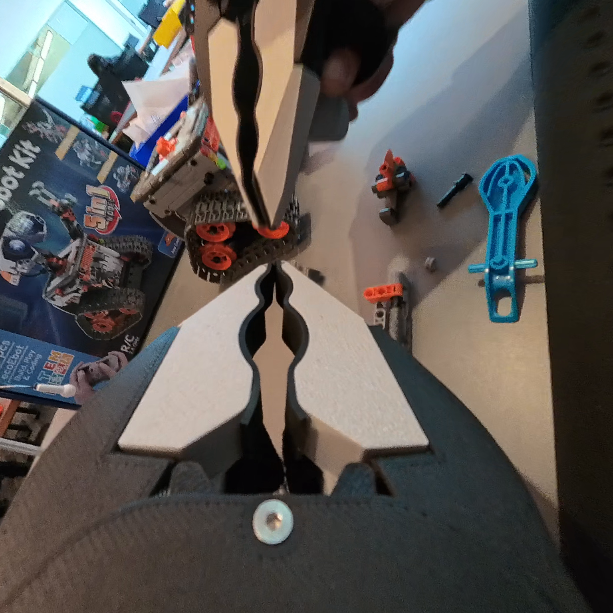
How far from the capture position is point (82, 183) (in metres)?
0.36

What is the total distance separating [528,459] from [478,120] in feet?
0.69

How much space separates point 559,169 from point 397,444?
16.9cm

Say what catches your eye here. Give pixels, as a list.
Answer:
- ribbed orange wheel [275, 233]

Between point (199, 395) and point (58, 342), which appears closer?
point (199, 395)

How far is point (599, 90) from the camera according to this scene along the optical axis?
166mm

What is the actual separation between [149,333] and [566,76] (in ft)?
1.48

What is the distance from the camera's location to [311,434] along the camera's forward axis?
7.0cm

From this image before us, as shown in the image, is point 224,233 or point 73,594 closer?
point 73,594

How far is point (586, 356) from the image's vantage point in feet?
0.43

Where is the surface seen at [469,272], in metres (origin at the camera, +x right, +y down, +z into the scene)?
(0.083, -0.018, 0.177)

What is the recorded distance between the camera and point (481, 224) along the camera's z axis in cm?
19.7

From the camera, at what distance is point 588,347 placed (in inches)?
5.20

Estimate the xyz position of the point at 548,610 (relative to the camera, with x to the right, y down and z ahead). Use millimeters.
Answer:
(31, 40, 47)

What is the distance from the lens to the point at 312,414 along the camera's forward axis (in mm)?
71

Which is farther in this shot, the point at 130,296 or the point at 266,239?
the point at 130,296

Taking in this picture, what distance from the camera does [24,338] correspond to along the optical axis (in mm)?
325

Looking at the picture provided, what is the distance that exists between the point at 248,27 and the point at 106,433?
0.18 m
